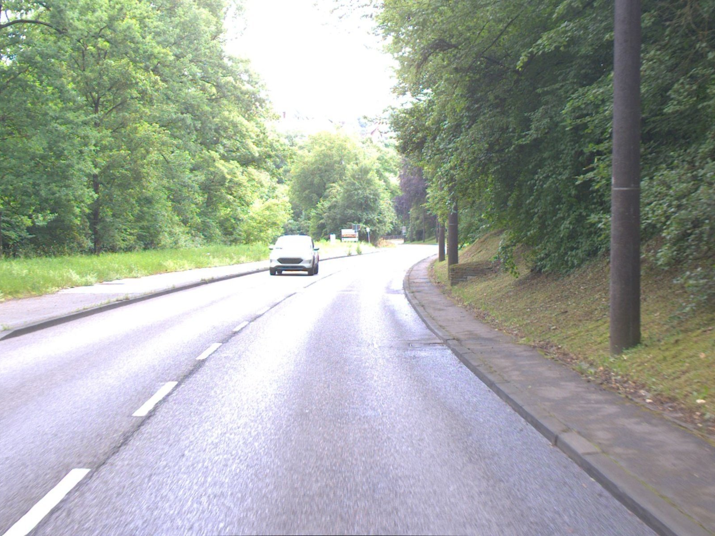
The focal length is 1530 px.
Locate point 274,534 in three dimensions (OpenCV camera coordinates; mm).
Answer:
(-432, 1384, 7991)

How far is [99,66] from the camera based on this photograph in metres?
70.9

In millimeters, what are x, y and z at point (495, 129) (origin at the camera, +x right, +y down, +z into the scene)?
(2554, -2538, 28348)

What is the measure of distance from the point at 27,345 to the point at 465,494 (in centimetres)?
1357

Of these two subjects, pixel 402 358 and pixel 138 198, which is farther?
pixel 138 198

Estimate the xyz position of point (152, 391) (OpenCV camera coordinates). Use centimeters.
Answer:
(-205, 123, 1529)

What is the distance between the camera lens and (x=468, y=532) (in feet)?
26.3

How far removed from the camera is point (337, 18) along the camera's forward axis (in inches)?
2074

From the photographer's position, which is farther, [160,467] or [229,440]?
[229,440]

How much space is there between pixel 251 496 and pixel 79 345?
513 inches

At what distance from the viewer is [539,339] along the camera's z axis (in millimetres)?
21763

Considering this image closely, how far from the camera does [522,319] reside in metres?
25.6

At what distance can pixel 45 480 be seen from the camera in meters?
9.69

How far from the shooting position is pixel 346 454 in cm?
1090

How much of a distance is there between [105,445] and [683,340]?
7.27m

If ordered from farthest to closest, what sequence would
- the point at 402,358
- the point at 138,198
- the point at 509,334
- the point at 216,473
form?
the point at 138,198
the point at 509,334
the point at 402,358
the point at 216,473

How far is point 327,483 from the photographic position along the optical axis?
9.66 meters

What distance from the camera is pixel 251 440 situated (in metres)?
11.8

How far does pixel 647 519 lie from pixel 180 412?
19.9ft

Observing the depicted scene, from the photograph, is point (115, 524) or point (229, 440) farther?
point (229, 440)

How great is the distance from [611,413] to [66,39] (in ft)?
165

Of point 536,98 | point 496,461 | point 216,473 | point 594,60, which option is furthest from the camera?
point 536,98

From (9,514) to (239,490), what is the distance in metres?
1.54
